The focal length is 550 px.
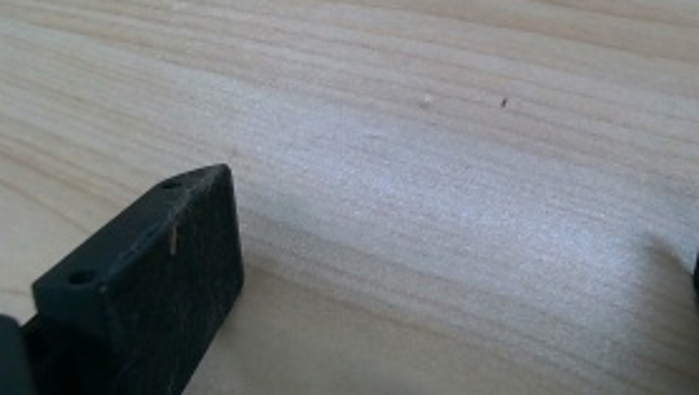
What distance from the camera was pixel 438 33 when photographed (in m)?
0.12

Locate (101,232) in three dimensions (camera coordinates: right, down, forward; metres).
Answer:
(-0.028, 0.004, 0.067)

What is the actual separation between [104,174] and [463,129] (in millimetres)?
73

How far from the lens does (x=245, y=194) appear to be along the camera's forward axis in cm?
11.1

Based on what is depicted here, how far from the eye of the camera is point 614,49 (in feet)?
0.38

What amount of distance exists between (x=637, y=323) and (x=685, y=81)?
0.06m

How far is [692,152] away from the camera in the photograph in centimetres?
10.3

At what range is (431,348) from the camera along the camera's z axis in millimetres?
94

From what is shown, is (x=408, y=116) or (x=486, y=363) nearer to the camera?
(x=486, y=363)

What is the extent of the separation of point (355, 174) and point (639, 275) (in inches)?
2.24

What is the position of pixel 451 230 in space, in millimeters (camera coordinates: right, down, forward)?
(19, 6, 102)

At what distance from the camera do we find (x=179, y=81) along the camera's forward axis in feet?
0.41

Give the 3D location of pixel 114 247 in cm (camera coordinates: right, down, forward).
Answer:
(-2.5, 0.5, 6.3)

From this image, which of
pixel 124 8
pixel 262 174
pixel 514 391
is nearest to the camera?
pixel 514 391

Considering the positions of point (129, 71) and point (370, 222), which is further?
point (129, 71)

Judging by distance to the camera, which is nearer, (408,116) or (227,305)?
(227,305)

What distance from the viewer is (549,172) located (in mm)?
105

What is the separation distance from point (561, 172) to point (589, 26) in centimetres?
4.0

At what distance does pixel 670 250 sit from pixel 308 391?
2.75 inches

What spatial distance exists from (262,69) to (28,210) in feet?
0.17

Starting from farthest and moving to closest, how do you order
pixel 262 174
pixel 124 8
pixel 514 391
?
pixel 124 8, pixel 262 174, pixel 514 391

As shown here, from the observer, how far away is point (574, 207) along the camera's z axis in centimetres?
10.1

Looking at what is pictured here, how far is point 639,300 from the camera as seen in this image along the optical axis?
0.09 metres
